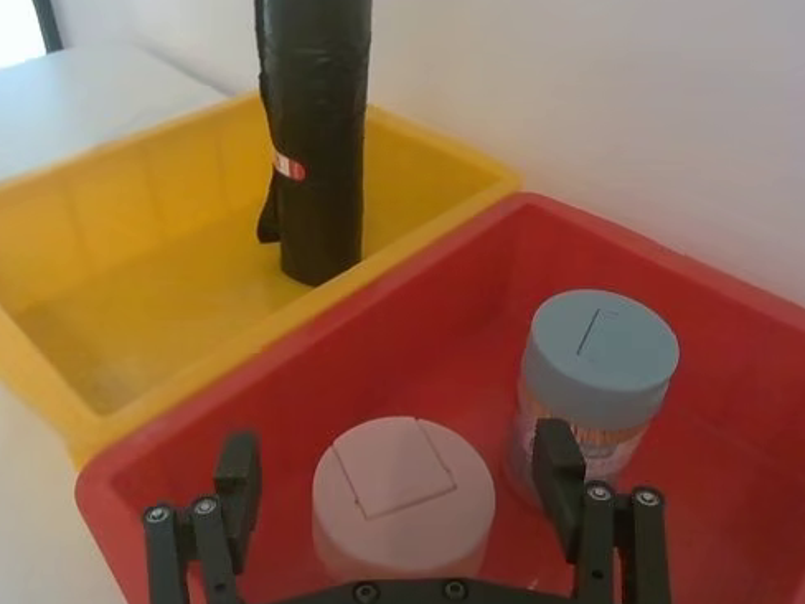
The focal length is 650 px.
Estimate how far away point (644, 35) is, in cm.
28.4
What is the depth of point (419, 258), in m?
0.273
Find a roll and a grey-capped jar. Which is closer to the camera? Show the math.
Roll: pixel (315, 109), depth ≈ 28.7 cm
Grey-capped jar: pixel (597, 373), depth ≈ 20.4 cm
Comparison: 20.4 < 28.7
Answer: grey-capped jar
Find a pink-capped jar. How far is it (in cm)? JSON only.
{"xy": [401, 497], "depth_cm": 17.0}
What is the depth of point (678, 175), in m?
0.304
